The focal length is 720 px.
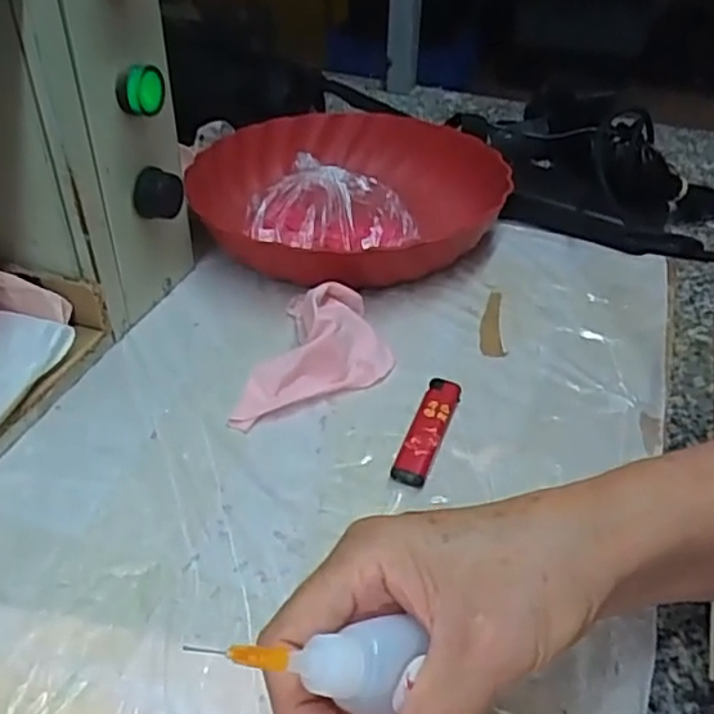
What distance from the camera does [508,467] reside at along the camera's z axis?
15.23 inches

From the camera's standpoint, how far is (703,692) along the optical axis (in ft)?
0.983

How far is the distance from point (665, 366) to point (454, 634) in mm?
312

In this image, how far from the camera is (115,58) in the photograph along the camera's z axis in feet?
1.310

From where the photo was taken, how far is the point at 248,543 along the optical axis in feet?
1.133

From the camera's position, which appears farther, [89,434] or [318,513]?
[89,434]

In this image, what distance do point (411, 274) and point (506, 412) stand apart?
132 mm

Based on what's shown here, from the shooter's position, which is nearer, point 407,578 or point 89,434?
point 407,578

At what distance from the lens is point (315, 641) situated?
8.09 inches

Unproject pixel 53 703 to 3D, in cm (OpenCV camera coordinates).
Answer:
(-12.0, 13.6, 28.2)

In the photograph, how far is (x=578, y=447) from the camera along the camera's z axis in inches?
15.75

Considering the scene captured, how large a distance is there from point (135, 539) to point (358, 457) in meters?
0.120

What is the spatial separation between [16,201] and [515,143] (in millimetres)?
440

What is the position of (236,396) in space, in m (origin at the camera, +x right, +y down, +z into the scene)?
(-0.071, 0.023, 0.422)

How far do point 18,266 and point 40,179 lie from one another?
0.069 m

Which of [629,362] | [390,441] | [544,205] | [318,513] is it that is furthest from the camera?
[544,205]

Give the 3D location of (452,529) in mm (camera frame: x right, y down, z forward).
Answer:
(30, 55, 230)

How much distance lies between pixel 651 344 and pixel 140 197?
0.348 metres

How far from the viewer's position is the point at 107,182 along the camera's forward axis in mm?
424

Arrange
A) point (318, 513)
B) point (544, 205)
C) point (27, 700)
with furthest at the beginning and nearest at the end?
point (544, 205), point (318, 513), point (27, 700)

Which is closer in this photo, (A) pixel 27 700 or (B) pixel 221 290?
(A) pixel 27 700

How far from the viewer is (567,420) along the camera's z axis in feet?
1.361

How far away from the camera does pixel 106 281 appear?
0.439 meters
